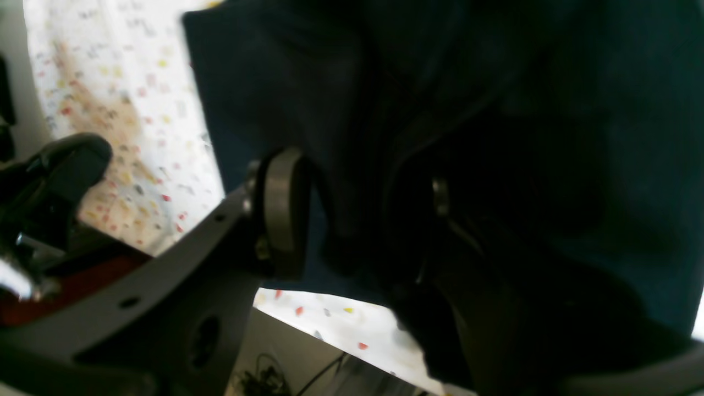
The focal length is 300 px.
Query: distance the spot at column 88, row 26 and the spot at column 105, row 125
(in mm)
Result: 101 millimeters
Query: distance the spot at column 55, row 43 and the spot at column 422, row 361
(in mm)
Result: 499 millimeters
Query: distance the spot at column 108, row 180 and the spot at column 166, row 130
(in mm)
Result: 184 millimeters
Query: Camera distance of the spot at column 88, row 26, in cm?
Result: 28.6 centimeters
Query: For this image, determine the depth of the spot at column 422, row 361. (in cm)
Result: 20.0 centimeters
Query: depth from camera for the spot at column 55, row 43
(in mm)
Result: 337 millimeters
